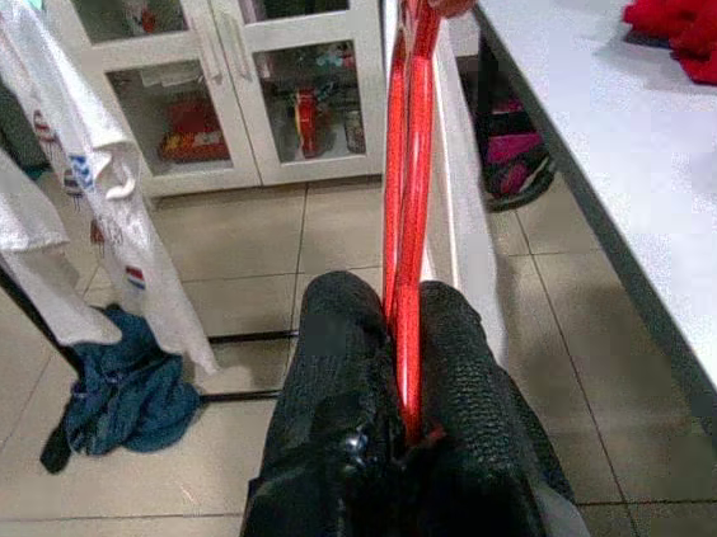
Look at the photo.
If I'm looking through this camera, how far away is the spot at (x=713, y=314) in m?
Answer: 0.189
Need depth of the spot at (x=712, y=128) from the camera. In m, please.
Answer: 0.267
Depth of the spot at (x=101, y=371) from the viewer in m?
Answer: 1.011
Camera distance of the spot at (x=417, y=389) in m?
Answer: 0.069
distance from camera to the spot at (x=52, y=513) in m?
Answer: 0.877
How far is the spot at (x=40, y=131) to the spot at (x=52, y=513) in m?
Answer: 0.644
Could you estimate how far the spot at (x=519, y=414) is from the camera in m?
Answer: 0.064
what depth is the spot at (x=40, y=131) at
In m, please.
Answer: 0.658
